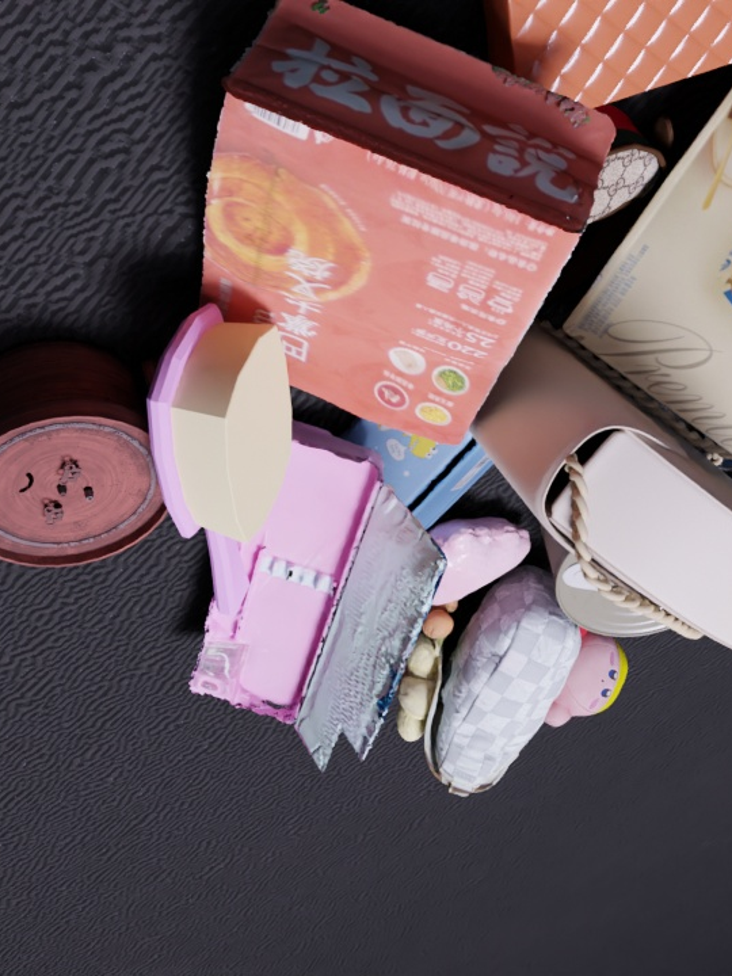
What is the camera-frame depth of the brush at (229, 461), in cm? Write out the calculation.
Edges: (203, 306), (235, 615)
Actual size across the view ~ 17.5 cm
Apparent size = sqrt((235 - 203)**2 + (615 - 306)**2) = 311 px
Focal length ~ 1240 px
Depth = focal length * actual size / apparent size = 1240 * 17.5 / 311 = 69.8 cm
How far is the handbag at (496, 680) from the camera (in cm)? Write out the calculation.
Edges: (551, 588), (445, 785)
Actual size across the view ~ 17.5 cm
Apparent size = sqrt((551 - 445)**2 + (785 - 588)**2) = 224 px
Depth = focal length * actual size / apparent size = 1240 * 17.5 / 224 = 96.9 cm
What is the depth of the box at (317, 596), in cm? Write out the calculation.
Edges: (368, 449), (261, 714)
Actual size across the view ~ 18.6 cm
Apparent size = sqrt((368 - 261)**2 + (714 - 449)**2) = 286 px
Depth = focal length * actual size / apparent size = 1240 * 18.6 / 286 = 80.6 cm
